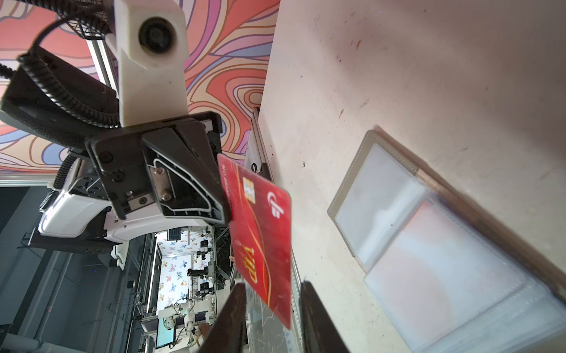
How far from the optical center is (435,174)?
14.5 cm

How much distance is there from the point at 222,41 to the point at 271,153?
289 mm

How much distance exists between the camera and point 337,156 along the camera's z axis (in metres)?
0.247

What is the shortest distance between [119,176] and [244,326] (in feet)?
0.449

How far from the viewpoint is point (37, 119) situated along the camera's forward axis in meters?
0.150

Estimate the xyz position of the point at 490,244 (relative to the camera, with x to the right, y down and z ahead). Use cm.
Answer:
(10.6, 3.3, 11.2)

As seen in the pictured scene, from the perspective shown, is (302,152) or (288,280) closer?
(288,280)

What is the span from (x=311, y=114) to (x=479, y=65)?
0.641 feet

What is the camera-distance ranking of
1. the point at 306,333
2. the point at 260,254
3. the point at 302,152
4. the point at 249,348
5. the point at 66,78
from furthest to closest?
the point at 249,348 → the point at 302,152 → the point at 66,78 → the point at 260,254 → the point at 306,333

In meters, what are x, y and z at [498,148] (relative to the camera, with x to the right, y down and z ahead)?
(0.113, -0.014, 0.115)

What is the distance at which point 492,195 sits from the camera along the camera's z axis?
11.8 cm

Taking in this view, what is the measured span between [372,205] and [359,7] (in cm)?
18.3

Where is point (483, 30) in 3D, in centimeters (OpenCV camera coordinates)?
(11.1, -7.7, 12.1)

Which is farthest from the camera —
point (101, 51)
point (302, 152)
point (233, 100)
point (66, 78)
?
point (233, 100)

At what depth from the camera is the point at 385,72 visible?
0.183 meters

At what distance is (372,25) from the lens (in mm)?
195

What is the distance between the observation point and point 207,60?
52.4cm

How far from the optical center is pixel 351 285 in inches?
8.92

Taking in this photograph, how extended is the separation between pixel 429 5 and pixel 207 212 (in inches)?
7.98

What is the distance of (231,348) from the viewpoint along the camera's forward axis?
0.063 metres

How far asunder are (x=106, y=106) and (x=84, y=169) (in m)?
0.106

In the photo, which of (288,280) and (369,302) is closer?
(288,280)

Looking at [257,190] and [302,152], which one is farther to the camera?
[302,152]
